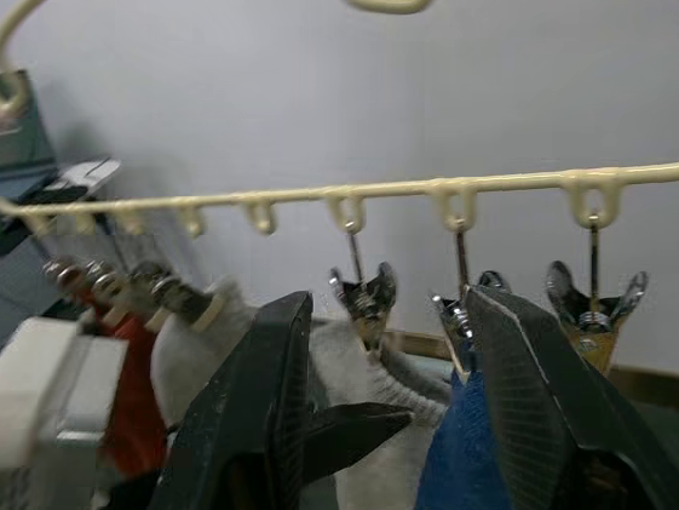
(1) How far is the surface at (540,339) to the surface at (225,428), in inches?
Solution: 2.0 inches
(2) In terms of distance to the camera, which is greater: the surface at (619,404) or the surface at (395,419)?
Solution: The surface at (395,419)
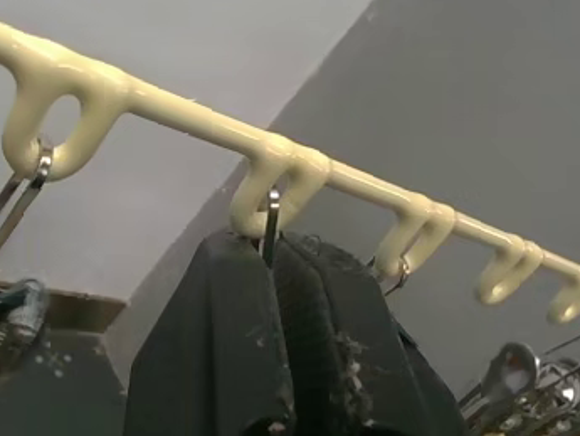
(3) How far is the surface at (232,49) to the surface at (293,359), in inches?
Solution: 30.8 inches
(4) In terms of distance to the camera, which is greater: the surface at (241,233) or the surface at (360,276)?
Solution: The surface at (241,233)
